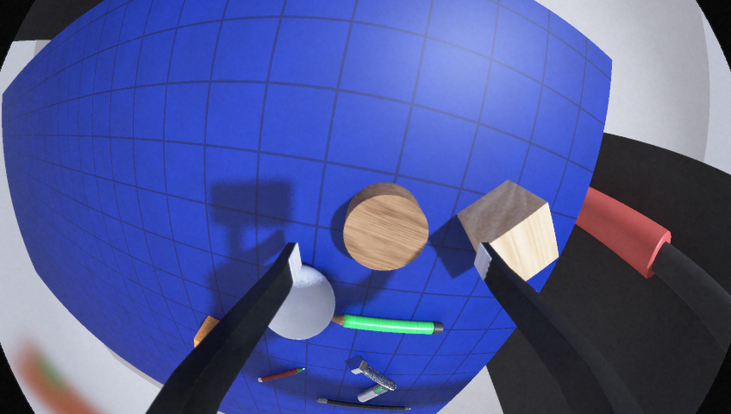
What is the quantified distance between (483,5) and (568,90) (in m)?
0.10

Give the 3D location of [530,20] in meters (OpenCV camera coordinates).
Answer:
(0.122, -0.138, 0.111)

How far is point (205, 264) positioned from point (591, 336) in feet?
2.30

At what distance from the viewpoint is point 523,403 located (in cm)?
41.8

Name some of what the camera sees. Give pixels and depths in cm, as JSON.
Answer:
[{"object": "marker", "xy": [389, 324], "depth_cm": 19.8}, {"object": "cylinder", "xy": [384, 227], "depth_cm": 14.3}, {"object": "ball", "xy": [305, 306], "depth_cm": 13.9}, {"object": "cube", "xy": [513, 228], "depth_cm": 11.9}, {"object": "battery", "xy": [371, 392], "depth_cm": 24.9}, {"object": "bolt", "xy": [361, 366], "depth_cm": 21.6}]

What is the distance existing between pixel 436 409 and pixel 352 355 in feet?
0.80

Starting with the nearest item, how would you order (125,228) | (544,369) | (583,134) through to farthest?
1. (583,134)
2. (125,228)
3. (544,369)

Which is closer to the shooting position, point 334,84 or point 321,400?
point 334,84

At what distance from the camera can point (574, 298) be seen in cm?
40.2

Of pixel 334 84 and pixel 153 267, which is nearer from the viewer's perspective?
pixel 334 84

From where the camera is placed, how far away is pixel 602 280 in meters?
0.33

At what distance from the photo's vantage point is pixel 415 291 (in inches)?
7.66

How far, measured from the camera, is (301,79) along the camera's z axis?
0.14 m

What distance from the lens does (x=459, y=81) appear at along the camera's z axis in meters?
0.13

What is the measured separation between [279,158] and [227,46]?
0.305ft

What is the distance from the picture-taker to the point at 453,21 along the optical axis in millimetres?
118

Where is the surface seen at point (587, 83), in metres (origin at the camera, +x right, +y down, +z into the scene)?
(0.188, -0.105, 0.124)

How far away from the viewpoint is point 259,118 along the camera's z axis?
0.471ft
